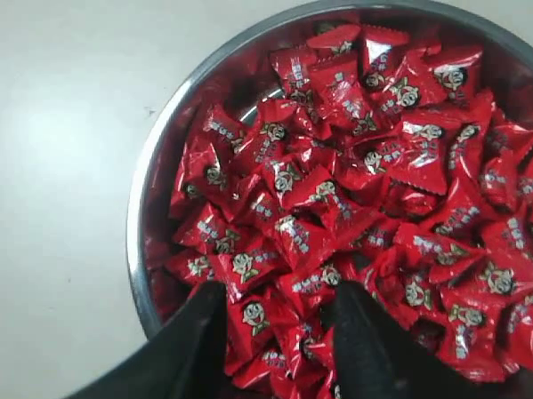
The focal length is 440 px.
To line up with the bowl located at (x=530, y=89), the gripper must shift right.
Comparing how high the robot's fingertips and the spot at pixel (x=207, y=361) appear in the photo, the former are higher.
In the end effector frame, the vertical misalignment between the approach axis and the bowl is 0.044 meters up.
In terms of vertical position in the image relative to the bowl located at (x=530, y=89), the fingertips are further down.
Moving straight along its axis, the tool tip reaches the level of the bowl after 0.121 meters.
